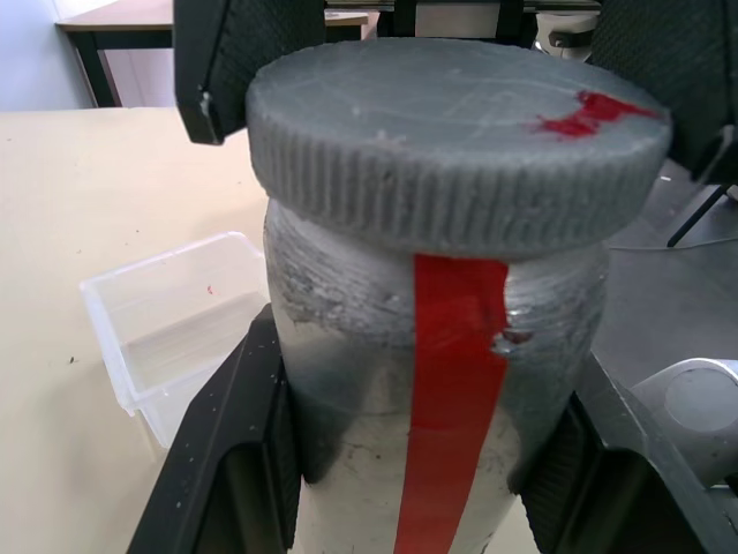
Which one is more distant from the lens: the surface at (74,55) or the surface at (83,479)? The surface at (74,55)
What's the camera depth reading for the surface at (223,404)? Around 62 mm
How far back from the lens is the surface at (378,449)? Around 61 mm
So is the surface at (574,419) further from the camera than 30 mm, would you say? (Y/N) Y
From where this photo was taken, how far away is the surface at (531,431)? Around 61 mm
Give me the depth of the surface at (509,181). Around 49 mm
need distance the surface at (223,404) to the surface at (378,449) Around 22 mm
